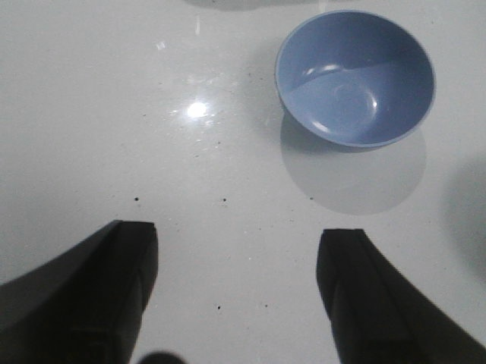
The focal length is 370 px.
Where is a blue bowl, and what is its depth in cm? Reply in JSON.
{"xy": [355, 76], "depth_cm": 37.0}
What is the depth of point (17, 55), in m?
0.386
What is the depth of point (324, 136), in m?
0.290
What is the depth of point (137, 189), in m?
0.334
